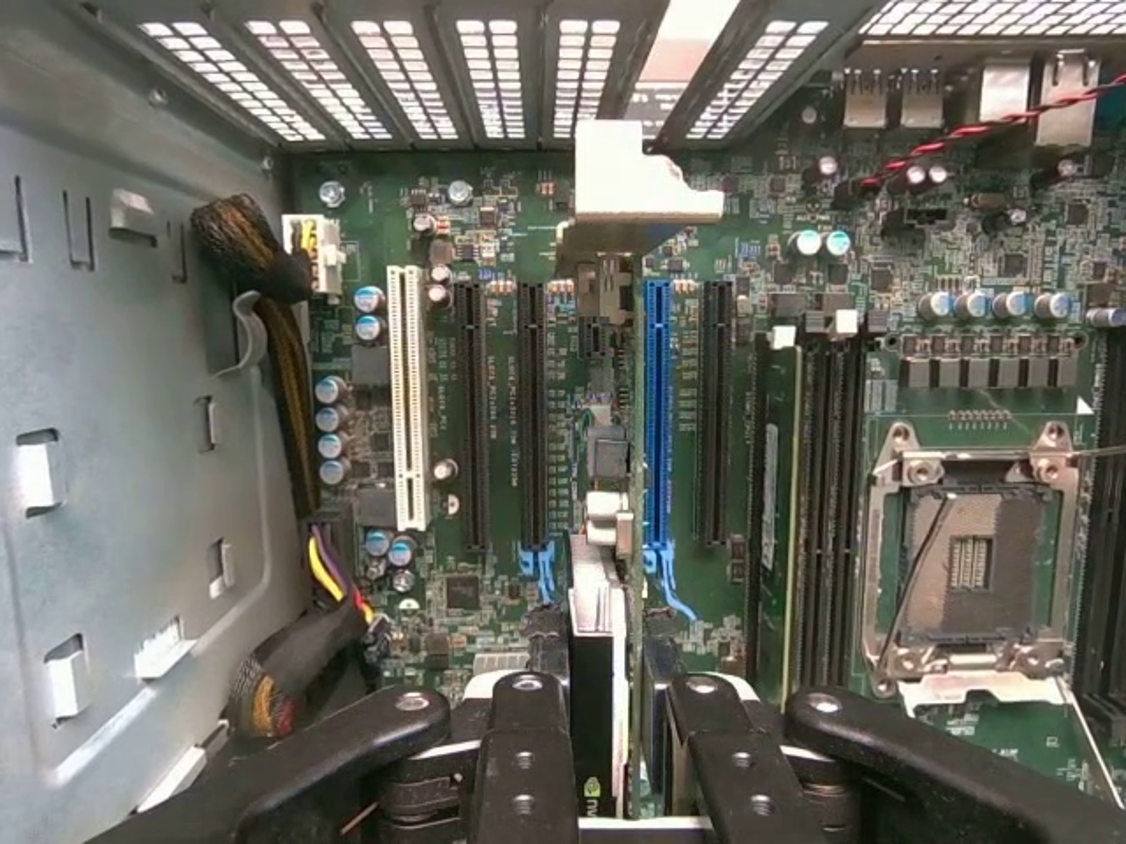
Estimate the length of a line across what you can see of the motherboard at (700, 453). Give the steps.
Real span ≈ 26.1 cm
Edges: (321, 453), (1084, 453)
Apparent span = 1084 - 321 = 763 px
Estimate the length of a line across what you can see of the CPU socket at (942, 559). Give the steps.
Real span ≈ 7.7 cm
Edges: (864, 559), (1072, 559)
Apparent span = 1072 - 864 = 208 px
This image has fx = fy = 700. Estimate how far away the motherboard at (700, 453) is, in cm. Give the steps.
Distance = focal length * real span / apparent span = 700 * 26.1 / 763 = 23.9 cm
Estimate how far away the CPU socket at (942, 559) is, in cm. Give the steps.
Distance = focal length * real span / apparent span = 700 * 7.7 / 208 = 25.9 cm
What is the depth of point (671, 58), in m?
0.152
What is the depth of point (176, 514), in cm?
16.2
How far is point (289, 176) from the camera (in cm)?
22.3
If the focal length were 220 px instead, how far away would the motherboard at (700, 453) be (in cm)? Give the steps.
Distance = focal length * real span / apparent span = 220 * 26.1 / 763 = 7.5 cm
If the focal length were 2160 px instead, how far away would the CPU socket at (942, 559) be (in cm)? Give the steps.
Distance = focal length * real span / apparent span = 2160 * 7.7 / 208 = 80.0 cm
